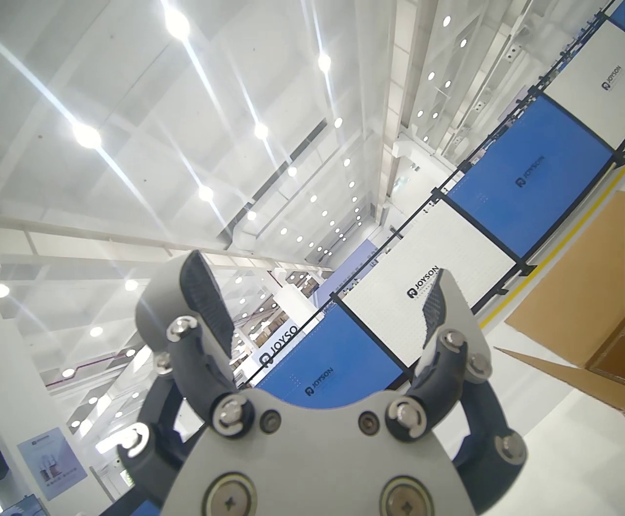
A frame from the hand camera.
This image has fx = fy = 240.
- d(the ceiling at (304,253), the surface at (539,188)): 43.7 ft.
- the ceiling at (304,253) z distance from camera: 49.5 ft.
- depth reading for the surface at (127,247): 22.5 ft.
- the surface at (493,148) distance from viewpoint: 7.3 ft.
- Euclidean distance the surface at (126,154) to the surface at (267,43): 15.5 ft.
